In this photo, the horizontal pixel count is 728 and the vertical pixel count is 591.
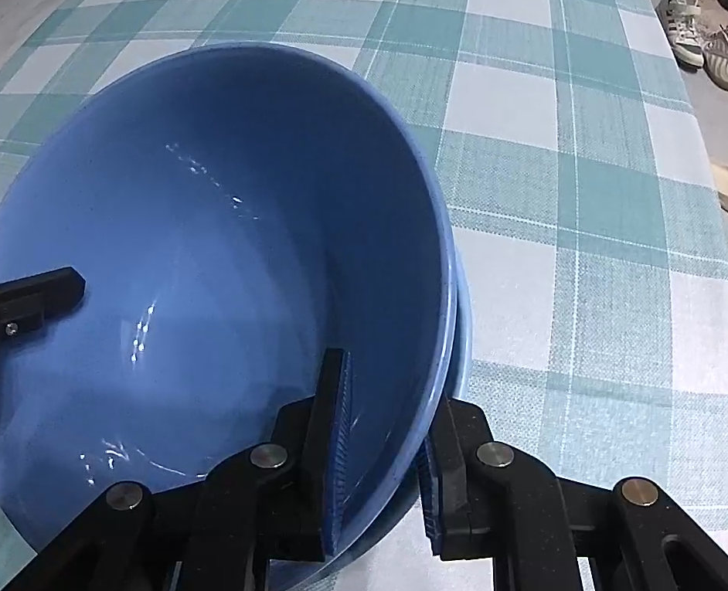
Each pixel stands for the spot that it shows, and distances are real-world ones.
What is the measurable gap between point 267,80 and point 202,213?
6.4 cm

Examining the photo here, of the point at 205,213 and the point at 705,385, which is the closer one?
the point at 205,213

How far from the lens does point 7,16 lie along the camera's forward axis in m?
0.609

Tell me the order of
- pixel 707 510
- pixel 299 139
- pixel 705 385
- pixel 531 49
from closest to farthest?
pixel 299 139 < pixel 707 510 < pixel 705 385 < pixel 531 49

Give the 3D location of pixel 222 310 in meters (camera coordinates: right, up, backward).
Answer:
(-0.058, -0.007, -0.189)

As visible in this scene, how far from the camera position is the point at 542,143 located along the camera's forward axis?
282mm

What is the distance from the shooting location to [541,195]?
264 millimetres

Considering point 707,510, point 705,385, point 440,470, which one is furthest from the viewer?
point 705,385

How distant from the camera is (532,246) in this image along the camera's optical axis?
250mm

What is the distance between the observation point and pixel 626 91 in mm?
303

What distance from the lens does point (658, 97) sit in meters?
0.300

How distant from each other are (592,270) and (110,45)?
449 millimetres

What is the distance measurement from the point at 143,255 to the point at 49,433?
0.084 meters

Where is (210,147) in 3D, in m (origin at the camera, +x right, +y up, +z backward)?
(-0.060, 0.056, -0.172)

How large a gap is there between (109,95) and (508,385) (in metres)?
0.214

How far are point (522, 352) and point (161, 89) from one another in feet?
0.655

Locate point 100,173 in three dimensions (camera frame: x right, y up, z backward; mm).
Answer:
(-105, 46, -164)

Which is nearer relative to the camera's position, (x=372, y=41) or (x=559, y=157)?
(x=559, y=157)

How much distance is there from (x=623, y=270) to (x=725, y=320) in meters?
0.076

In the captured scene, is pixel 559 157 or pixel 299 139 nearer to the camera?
pixel 299 139

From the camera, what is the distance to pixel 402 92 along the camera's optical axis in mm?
306

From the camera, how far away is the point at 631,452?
198 mm

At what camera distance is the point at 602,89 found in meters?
0.304
